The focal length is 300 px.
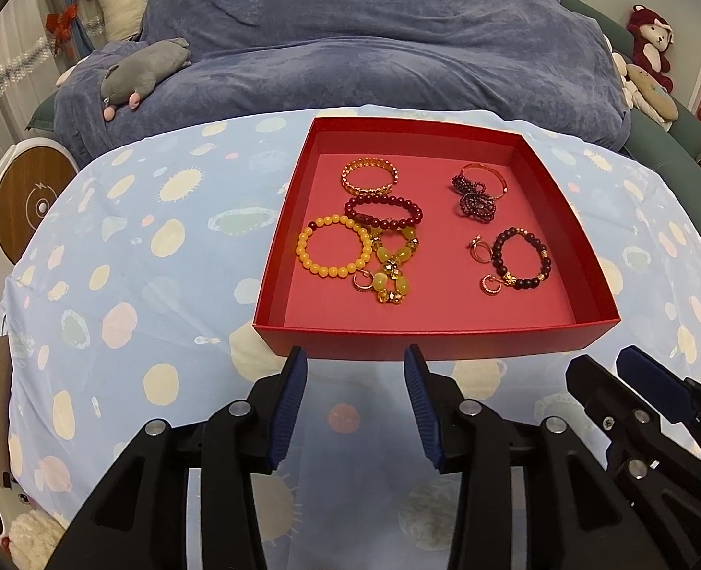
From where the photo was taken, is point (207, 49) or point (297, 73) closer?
point (297, 73)

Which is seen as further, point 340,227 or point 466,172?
point 466,172

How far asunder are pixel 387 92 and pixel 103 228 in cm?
74.7

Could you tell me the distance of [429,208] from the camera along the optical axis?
0.263 m

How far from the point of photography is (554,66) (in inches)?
27.44

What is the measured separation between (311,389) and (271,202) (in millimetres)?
182

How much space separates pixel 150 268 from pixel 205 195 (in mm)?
103

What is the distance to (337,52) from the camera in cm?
70.5

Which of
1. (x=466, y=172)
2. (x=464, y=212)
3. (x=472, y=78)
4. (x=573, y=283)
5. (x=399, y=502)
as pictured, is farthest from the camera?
(x=472, y=78)

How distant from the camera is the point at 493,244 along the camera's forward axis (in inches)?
9.20

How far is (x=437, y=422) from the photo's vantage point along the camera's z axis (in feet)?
0.241

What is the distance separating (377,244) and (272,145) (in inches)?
8.45

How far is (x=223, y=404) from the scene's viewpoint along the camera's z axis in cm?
17.3

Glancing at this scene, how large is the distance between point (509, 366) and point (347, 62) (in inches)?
33.66

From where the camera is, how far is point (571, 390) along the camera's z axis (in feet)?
0.311

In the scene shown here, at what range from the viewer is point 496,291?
0.208 m

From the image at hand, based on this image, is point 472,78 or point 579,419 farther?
point 472,78

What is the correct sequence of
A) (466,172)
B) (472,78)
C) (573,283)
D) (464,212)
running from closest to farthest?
(573,283)
(464,212)
(466,172)
(472,78)

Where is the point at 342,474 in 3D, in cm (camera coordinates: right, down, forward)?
(-0.5, 11.3, 15.0)

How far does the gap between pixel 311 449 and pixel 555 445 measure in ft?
0.465

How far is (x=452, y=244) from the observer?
0.785 feet

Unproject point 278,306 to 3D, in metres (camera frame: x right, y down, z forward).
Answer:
(-0.047, 0.014, 0.191)

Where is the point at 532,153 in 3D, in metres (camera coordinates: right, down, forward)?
(0.194, -0.139, 0.248)
